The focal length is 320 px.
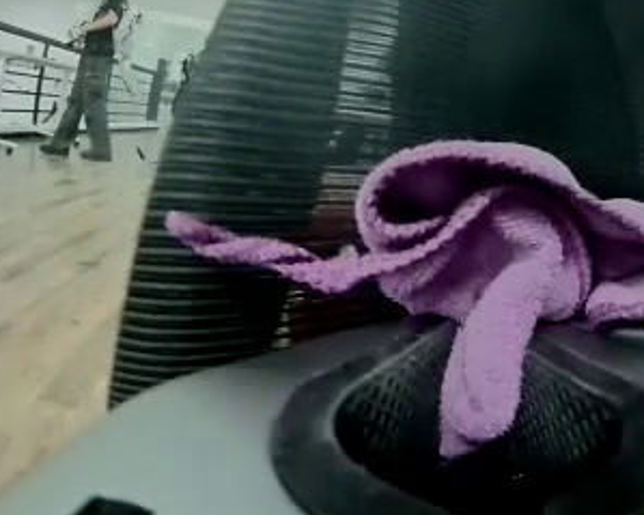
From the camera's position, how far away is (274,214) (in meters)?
0.145

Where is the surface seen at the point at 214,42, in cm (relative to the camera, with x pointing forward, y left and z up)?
(13.9, 5.8, 9.4)

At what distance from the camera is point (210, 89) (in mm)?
142

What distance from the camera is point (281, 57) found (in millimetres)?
134

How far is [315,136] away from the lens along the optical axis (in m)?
0.137

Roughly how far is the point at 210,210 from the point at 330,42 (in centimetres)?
9.0

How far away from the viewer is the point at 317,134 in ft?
0.447

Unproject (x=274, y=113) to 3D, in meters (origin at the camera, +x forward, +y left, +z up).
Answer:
(0.138, 0.023, 0.060)

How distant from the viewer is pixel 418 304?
10.8 cm

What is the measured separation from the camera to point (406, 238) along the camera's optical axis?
0.102m

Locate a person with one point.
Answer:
(104,54)

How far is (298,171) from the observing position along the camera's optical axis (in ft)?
0.461

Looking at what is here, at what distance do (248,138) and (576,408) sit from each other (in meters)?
0.149

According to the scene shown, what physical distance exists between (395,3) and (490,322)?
14.4cm

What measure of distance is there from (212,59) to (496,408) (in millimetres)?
174
